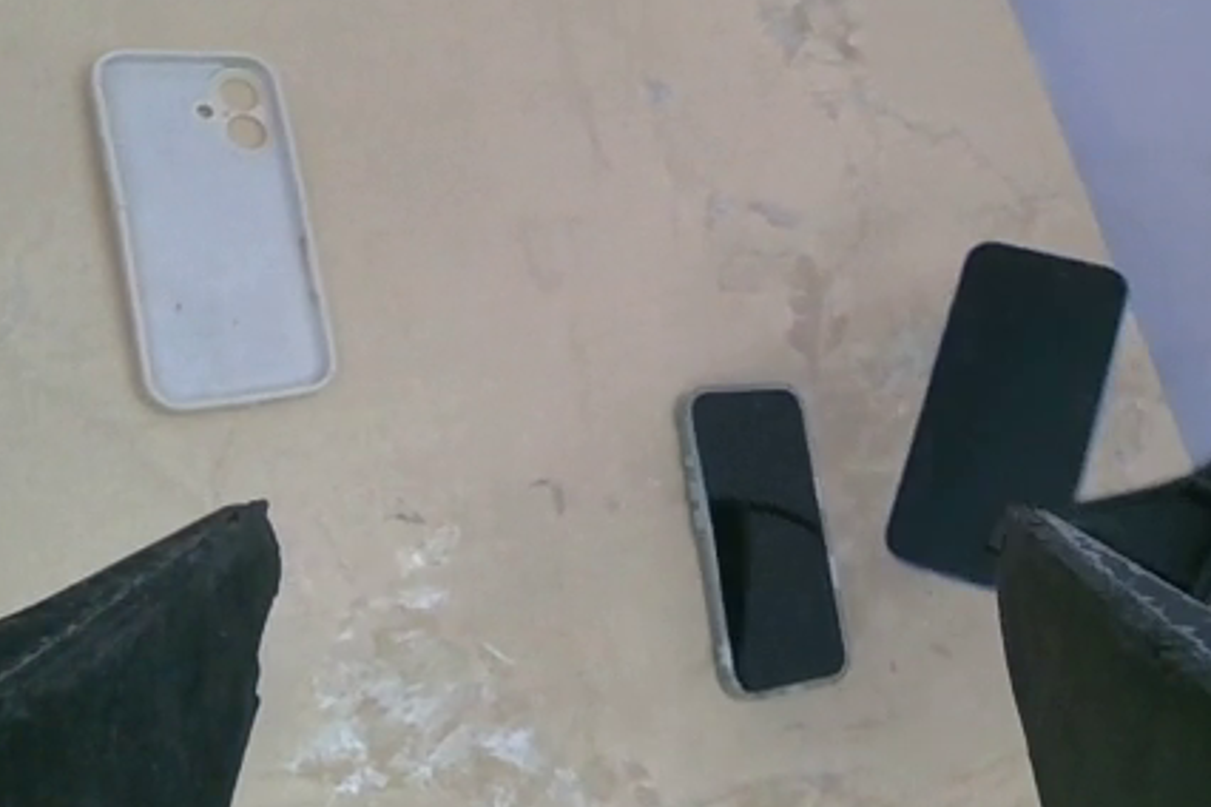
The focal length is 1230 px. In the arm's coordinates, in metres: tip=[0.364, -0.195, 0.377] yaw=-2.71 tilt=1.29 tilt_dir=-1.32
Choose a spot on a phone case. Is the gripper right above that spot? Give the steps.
Phone case: pixel (191, 120)
Where the gripper would land: (116, 729)
Error right in the image: about -0.014 m (measured in the arm's xy plane; from this camera angle, the point appears right of the landing spot)
Error up in the image: about 0.241 m
Image right, in the arm's axes = (cos(yaw), sin(yaw)) = (cos(-2.71), sin(-2.71)) = (-0.908, -0.418)
Image up, in the arm's axes = (-sin(yaw), cos(yaw)) = (0.418, -0.908)
Move = error right * image right + error up * image up = -0.014 * (-0.908, -0.418) + 0.241 * (0.418, -0.908) = (0.113, -0.213) m
Target = tip + move = (0.364, -0.195) + (0.113, -0.213) = (0.477, -0.408) m
Distance to move = sqrt(0.113^2 + (-0.213)^2) = 0.241 m
Lined up (within 0.02 m)? 0.241 >= 0.02, so no
